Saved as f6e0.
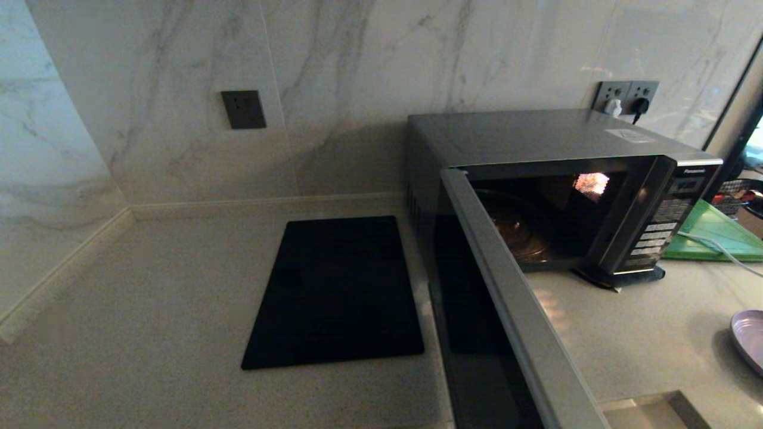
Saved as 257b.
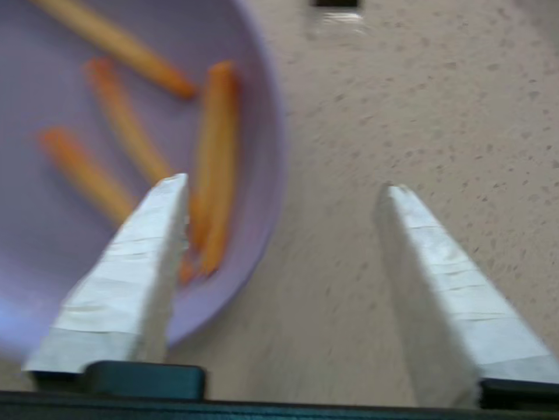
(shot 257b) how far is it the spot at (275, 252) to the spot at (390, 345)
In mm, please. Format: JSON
{"answer_mm": 81}
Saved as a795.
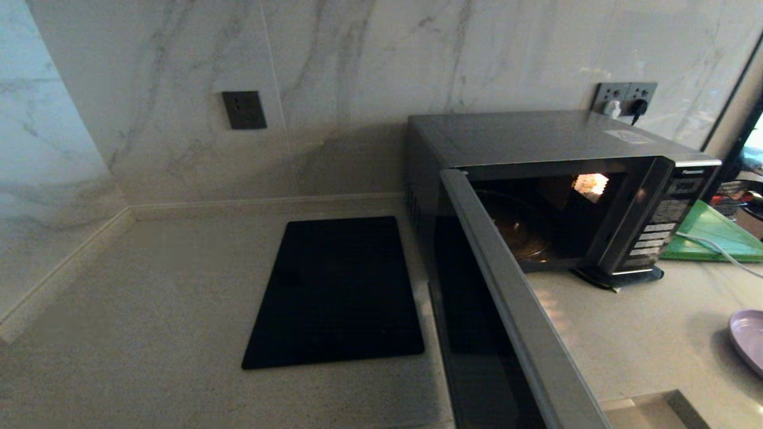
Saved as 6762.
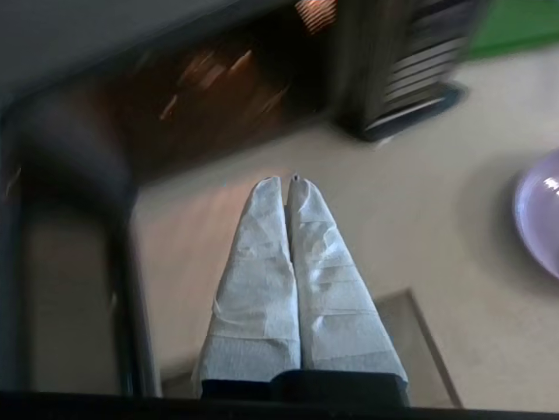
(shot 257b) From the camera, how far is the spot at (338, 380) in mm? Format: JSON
{"answer_mm": 208}
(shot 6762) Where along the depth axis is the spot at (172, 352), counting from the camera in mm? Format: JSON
{"answer_mm": 487}
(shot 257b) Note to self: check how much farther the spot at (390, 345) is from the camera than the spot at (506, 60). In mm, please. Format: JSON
{"answer_mm": 32}
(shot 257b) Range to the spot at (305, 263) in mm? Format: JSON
{"answer_mm": 190}
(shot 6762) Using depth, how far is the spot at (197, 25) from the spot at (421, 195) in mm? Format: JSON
{"answer_mm": 364}
